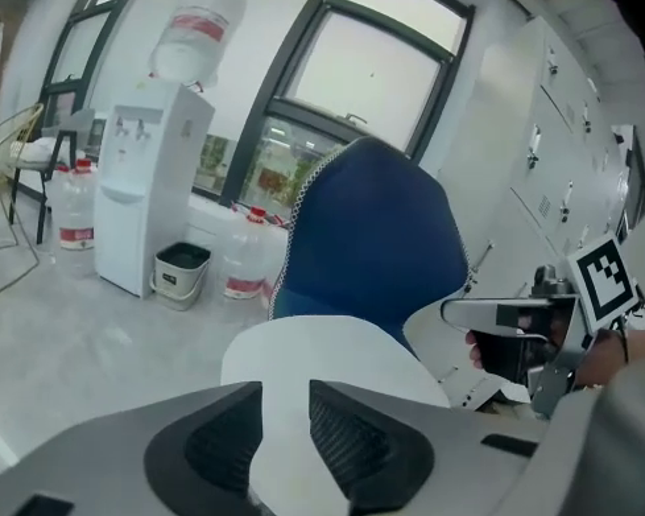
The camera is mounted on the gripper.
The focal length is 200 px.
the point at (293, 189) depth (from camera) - 126.6 cm
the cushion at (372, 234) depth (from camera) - 41.7 cm
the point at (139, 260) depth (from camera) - 59.1 cm
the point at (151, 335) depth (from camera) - 54.8 cm
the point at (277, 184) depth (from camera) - 124.7 cm
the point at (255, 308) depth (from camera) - 82.8 cm
